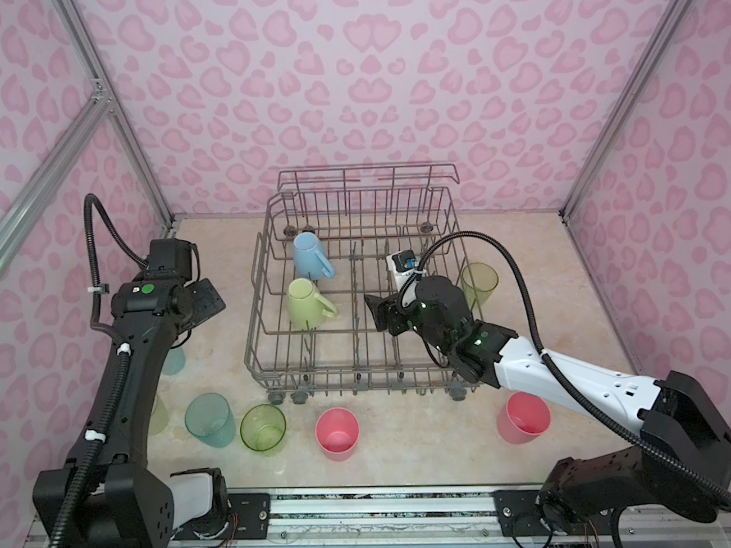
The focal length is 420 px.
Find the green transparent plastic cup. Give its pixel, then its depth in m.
(263, 427), 0.845 m
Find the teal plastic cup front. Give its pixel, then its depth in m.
(210, 419), 0.777 m
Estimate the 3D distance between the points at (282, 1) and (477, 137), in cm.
56.3
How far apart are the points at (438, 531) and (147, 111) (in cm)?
107.1
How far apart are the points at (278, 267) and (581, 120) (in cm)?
84.8
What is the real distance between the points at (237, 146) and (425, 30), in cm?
53.0
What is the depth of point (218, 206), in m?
1.23
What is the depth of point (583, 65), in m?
0.93
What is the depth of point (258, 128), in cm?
105.6
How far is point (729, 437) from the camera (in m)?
0.45
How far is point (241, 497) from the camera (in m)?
0.77
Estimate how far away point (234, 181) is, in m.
1.17
